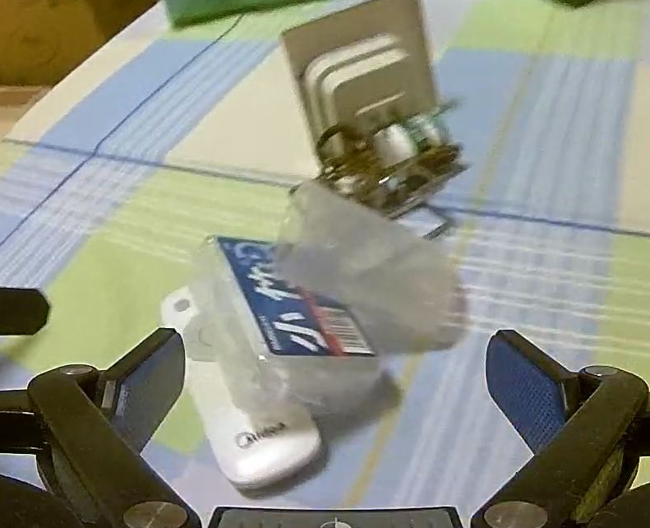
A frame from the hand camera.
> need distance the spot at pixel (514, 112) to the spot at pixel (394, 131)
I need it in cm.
about 9.6 cm
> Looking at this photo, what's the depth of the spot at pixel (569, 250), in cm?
about 28.5 cm
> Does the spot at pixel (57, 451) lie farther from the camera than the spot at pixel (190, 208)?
no
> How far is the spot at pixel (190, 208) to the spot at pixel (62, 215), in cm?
about 9.9 cm
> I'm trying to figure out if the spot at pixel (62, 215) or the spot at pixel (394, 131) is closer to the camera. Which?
the spot at pixel (394, 131)
